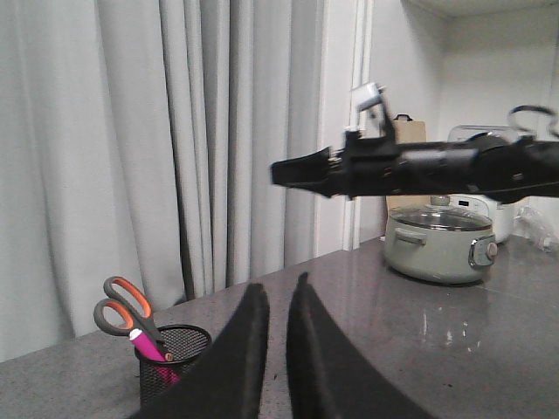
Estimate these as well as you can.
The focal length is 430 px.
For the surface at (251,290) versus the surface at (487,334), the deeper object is the surface at (487,334).
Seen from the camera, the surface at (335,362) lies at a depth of 7.6cm.
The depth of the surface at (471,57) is 149.2cm.
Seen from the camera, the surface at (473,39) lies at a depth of 148.2cm.
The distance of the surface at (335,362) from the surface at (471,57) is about 163.4cm.
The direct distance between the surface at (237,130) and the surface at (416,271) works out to 51.0cm.
